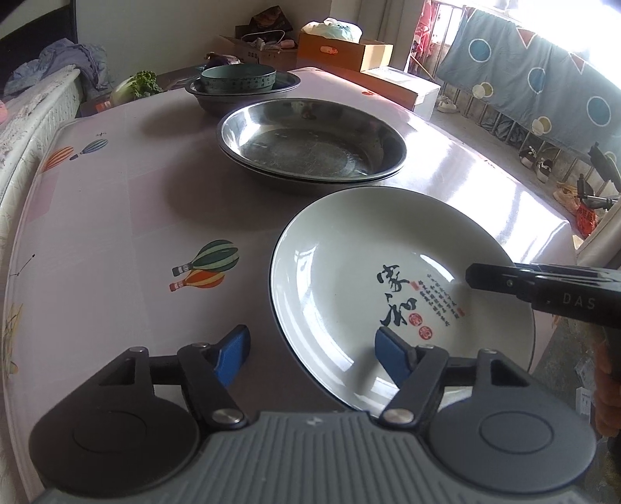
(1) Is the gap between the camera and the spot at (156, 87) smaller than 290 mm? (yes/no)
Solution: no
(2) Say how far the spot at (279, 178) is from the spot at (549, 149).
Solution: That's roughly 2410 mm.
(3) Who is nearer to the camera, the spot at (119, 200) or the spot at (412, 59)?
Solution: The closer one is the spot at (119, 200).
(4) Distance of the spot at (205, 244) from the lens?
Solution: Approximately 210 mm.
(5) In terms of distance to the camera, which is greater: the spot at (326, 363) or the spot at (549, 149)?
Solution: I think the spot at (549, 149).
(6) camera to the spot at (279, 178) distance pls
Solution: The camera is 214 mm from the spot at (279, 178).
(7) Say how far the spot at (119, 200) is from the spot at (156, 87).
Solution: Around 434 mm.
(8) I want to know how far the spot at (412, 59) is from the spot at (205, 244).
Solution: That's roughly 2821 mm.
